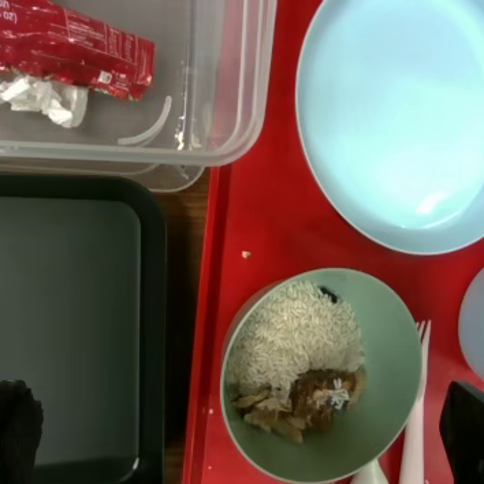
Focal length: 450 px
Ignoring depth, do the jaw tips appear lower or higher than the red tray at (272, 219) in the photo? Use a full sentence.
In the photo, the jaw tips appear lower than the red tray at (272, 219).
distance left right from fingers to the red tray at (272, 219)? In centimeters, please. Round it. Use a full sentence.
I need to move sideways to line up with the red tray at (272, 219), and the move is 2 cm right.
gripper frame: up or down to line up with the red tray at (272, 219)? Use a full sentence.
For pointing at the red tray at (272, 219), the required vertical shift in the gripper frame is down.
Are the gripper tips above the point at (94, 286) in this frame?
No.
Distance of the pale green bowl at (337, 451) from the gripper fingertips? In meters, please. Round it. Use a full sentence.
The distance separating the pale green bowl at (337, 451) from the fingertips is 0.19 m.
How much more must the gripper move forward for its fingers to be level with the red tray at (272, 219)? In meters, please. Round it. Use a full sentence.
The forward distance from the fingertips along the gripper's pointing direction to the red tray at (272, 219) is 0.18 m.
